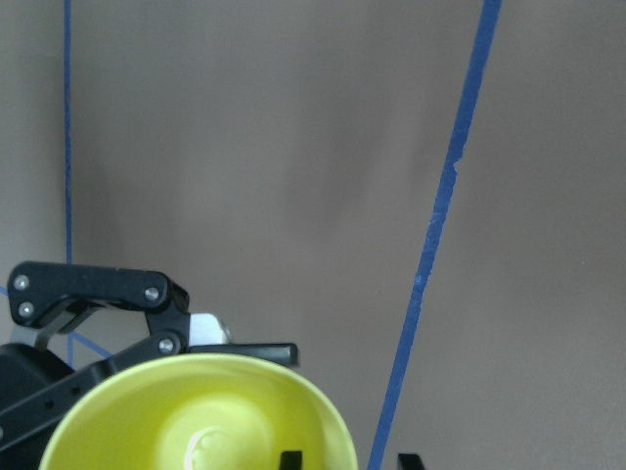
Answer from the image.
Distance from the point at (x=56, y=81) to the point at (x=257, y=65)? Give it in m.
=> Estimated: 0.260 m.
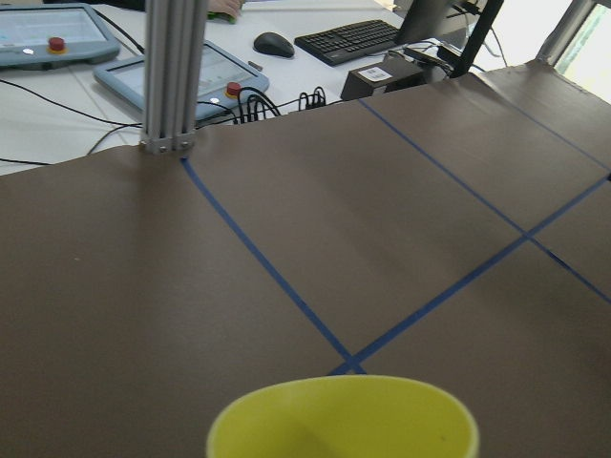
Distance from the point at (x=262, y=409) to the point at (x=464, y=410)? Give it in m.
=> Estimated: 0.079 m.
